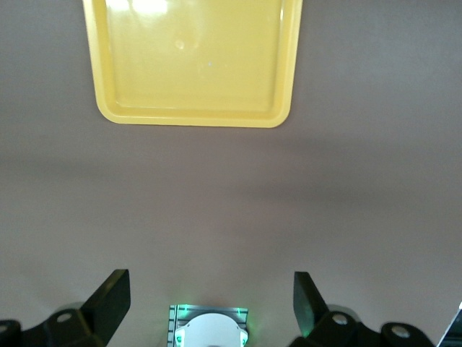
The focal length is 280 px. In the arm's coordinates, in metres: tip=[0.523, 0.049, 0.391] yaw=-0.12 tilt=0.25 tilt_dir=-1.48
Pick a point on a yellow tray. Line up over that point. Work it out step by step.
Yellow tray: at (195, 58)
Where the gripper would land: (213, 133)
Offset right in the picture ~ -0.027 m
Offset up in the picture ~ 0.132 m
Picture right, in the arm's axes = (cos(yaw), sin(yaw)) = (cos(-0.12), sin(-0.12)) = (0.993, -0.120)
Picture up, in the arm's axes = (-sin(yaw), cos(yaw)) = (0.120, 0.993)
Move = offset right * picture right + offset up * picture up = -0.027 * (0.993, -0.120) + 0.132 * (0.120, 0.993) = (-0.011, 0.134) m
Target = tip + move = (0.523, 0.049) + (-0.011, 0.134) = (0.512, 0.183) m
Length of the move = sqrt((-0.011)**2 + 0.134**2) = 0.134 m
Lined up before moving (within 0.02 m)? 0.134 >= 0.02, so no
